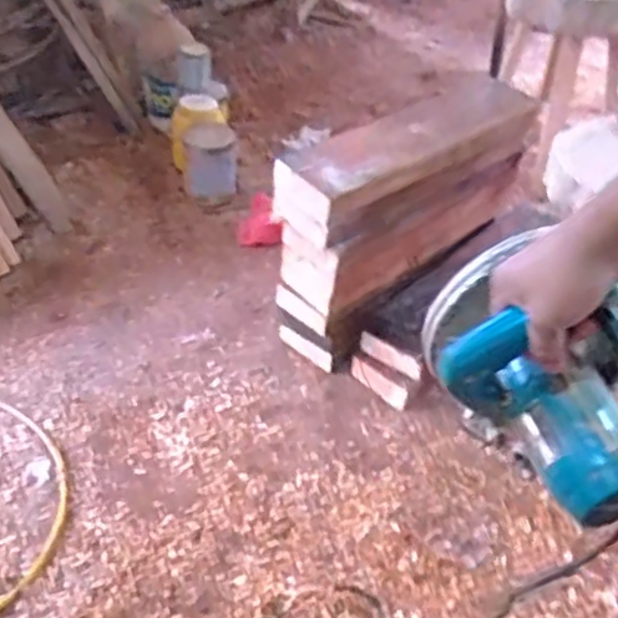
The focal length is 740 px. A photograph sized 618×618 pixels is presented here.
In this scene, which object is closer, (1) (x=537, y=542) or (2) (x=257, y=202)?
(1) (x=537, y=542)

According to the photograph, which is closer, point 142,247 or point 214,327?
point 214,327

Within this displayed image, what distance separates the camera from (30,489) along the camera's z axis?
4.964 feet

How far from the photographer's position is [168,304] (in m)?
1.937

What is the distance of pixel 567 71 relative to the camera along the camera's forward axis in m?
2.260

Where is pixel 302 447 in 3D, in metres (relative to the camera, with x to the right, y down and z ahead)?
(-0.014, 0.297, 1.588)

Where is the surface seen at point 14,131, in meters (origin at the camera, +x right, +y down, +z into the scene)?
(-0.873, -0.527, 2.225)

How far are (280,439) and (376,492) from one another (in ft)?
0.788

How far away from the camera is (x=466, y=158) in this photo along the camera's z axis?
5.577 ft

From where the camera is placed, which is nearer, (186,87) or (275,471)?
(275,471)

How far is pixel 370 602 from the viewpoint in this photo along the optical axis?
131.7cm

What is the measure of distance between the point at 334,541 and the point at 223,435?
35.3 centimetres

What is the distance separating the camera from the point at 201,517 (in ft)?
4.801

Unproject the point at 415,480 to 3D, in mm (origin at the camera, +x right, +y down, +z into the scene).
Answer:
(221, 355, 1531)

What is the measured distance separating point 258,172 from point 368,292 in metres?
0.887

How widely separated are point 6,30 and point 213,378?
56.36 inches

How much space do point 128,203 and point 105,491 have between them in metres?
0.990

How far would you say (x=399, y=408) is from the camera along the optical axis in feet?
5.450

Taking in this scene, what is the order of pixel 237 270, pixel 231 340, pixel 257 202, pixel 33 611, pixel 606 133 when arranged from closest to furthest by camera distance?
pixel 33 611 < pixel 606 133 < pixel 231 340 < pixel 237 270 < pixel 257 202

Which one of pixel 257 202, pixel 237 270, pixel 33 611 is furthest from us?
pixel 257 202

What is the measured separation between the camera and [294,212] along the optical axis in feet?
4.840

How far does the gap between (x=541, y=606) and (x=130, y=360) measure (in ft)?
3.447

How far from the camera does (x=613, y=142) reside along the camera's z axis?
1.530 meters
